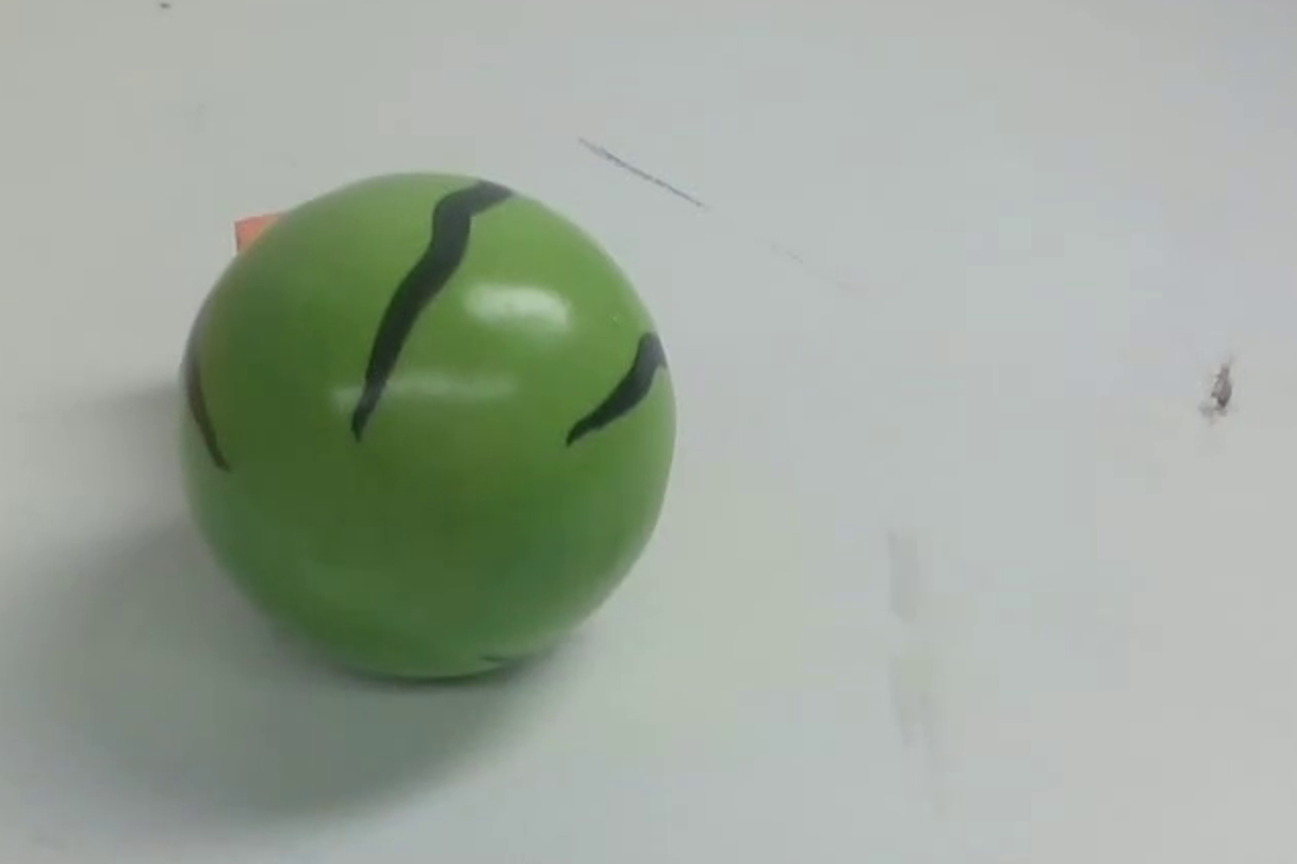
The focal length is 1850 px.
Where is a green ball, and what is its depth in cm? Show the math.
Location: (427, 364)
Edge pixels: (427, 174), (427, 677)
Apparent size = 677 − 174 = 503 px
Actual size ≈ 7.4 cm
Distance from the camera = focal length × actual size ÷ apparent size = 1850 × 7.4 ÷ 503 = 27.2 cm
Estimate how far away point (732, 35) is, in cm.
46.8
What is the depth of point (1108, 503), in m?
0.337
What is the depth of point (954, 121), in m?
0.438
